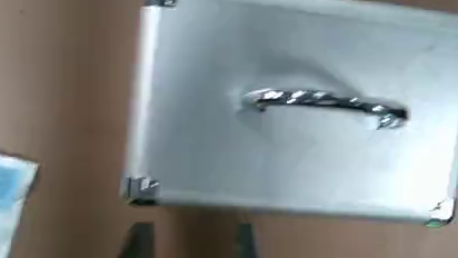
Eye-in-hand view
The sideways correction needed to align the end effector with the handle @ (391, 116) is 0.125 m to the right.
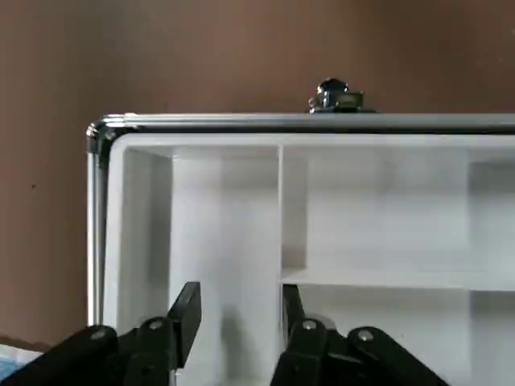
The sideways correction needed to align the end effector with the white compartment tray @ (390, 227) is 0.083 m to the right.
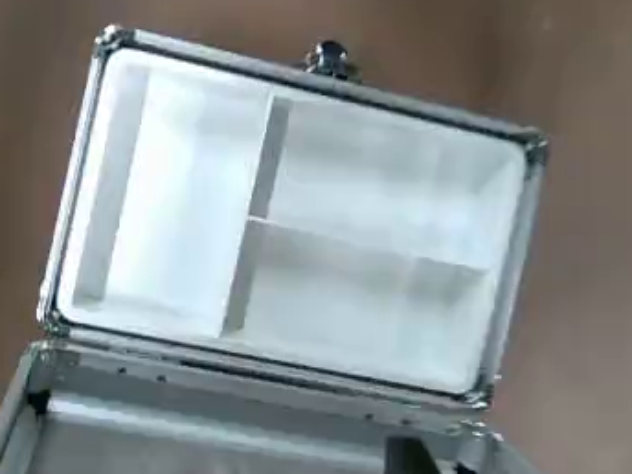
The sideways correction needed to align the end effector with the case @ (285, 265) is 0.043 m to the right.
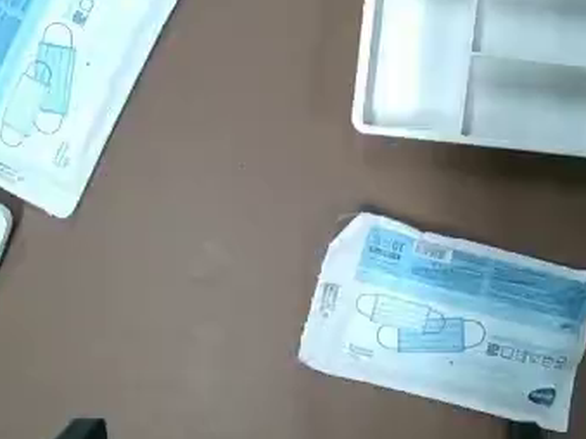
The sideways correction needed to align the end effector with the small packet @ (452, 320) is 0.092 m to the right.
